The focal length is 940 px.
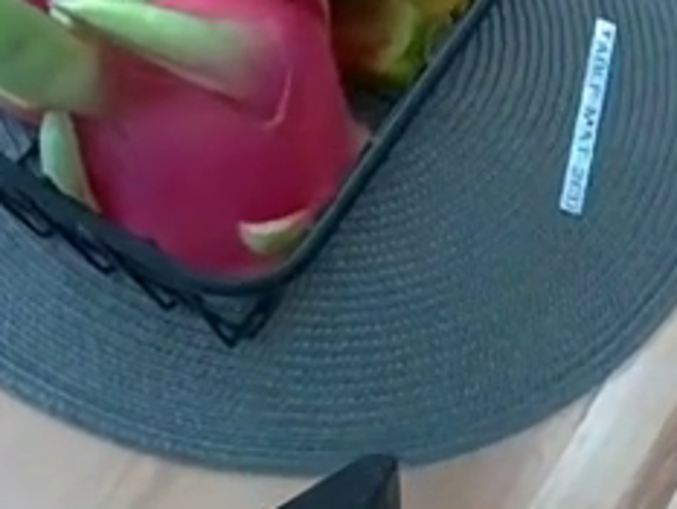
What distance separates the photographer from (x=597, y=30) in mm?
405

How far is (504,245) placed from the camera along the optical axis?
1.190 feet

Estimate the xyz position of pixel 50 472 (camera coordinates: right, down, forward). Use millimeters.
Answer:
(-93, 73, 329)

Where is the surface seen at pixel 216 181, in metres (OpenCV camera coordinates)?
(-0.030, -0.018, 0.257)

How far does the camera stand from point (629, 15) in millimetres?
409

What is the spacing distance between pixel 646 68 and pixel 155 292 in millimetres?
222

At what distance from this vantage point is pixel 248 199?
0.860ft

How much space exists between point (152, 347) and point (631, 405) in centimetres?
17.4

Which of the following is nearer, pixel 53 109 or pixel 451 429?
pixel 53 109

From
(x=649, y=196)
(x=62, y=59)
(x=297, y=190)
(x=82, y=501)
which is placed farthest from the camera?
(x=649, y=196)

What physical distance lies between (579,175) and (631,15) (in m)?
0.086

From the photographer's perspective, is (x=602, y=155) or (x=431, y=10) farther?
(x=602, y=155)

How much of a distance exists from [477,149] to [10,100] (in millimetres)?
192

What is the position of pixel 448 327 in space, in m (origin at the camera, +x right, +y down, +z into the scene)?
(0.042, 0.027, 0.349)

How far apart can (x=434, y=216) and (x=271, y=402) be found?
0.094 m

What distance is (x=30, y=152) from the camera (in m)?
0.373

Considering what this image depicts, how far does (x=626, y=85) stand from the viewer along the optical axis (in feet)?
1.293

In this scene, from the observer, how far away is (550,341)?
347mm

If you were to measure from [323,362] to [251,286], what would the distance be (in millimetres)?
90

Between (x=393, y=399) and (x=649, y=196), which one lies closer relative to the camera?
(x=393, y=399)

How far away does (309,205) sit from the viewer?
0.273 m

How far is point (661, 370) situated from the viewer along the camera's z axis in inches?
13.57

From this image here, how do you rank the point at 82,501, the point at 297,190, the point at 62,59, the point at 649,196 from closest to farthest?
the point at 62,59, the point at 297,190, the point at 82,501, the point at 649,196
